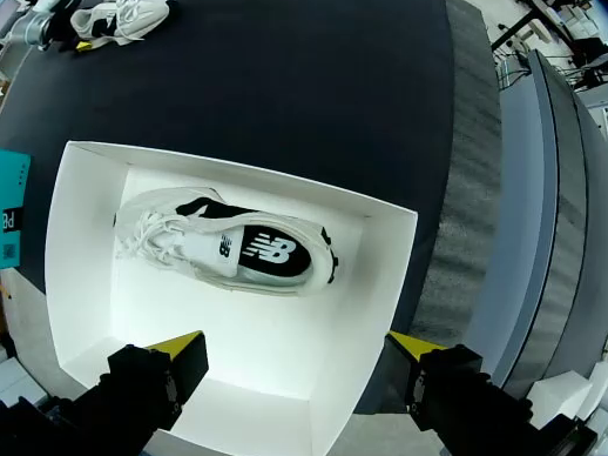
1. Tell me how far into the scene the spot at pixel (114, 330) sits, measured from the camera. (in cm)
About 31.2 centimetres
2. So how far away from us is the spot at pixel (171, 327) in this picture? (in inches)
About 12.4 inches
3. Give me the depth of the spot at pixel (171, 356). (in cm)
About 7.0 centimetres
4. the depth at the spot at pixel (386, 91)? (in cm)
About 32.6 centimetres
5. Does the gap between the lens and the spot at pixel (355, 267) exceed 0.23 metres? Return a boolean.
True
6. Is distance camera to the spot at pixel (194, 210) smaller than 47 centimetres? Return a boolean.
True
